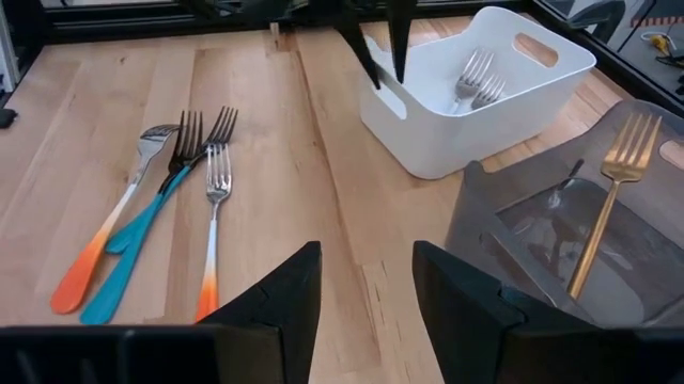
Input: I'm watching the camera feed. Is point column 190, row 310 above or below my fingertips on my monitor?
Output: below
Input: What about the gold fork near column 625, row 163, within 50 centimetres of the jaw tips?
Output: yes
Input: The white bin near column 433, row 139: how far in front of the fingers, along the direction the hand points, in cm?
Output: 18.1 centimetres
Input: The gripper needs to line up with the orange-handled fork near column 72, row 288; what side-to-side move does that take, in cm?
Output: 19.9 centimetres left
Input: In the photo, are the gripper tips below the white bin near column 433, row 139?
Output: yes
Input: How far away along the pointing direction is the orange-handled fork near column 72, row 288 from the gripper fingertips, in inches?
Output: 4.2 inches
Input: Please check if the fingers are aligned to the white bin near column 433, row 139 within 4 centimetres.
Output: no
